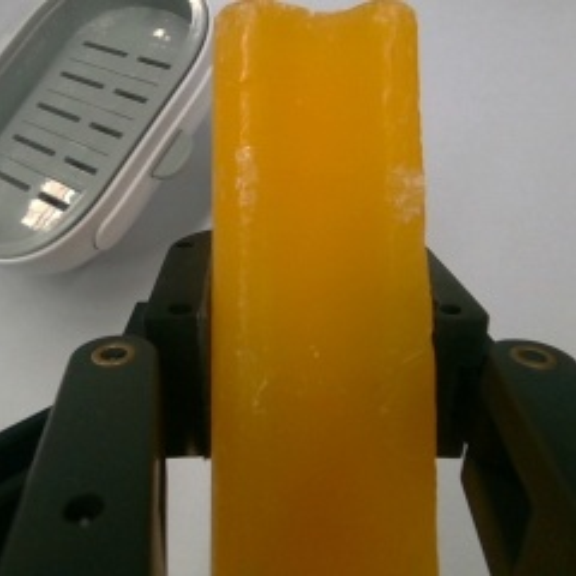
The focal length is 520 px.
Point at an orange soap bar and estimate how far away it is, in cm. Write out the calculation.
Position in the image: (320, 315)
Edges: (212, 288), (428, 288)
Span in the image = 428 − 212 = 216 px
Physical span ≈ 3.3 cm
Depth = focal length × physical span ÷ span in the image = 520 × 3.3 ÷ 216 = 7.9 cm
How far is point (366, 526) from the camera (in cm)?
7.5
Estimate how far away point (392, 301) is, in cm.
7.8
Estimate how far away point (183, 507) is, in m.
0.20
